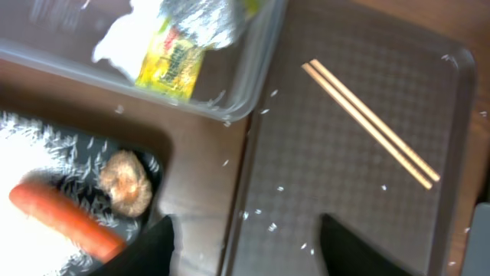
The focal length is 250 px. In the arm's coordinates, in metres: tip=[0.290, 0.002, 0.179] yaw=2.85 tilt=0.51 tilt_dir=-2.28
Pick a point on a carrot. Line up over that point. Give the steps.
Carrot: at (38, 199)
Where the gripper would land: (207, 169)
Offset right in the picture ≈ -0.146 m
Offset up in the picture ≈ -0.020 m
Picture right, in the arm's axes = (cos(yaw), sin(yaw)) = (cos(2.85), sin(2.85)) = (-0.958, 0.287)
Picture up, in the arm's axes = (-sin(yaw), cos(yaw)) = (-0.287, -0.958)
Move = offset right * picture right + offset up * picture up = -0.146 * (-0.958, 0.287) + (-0.020) * (-0.287, -0.958) = (0.146, -0.023) m
Target = tip + move = (0.290, 0.002) + (0.146, -0.023) = (0.436, -0.021) m
Length of the move = sqrt(0.146^2 + (-0.023)^2) = 0.148 m
Lined up before moving (within 0.02 m)? 0.148 >= 0.02, so no
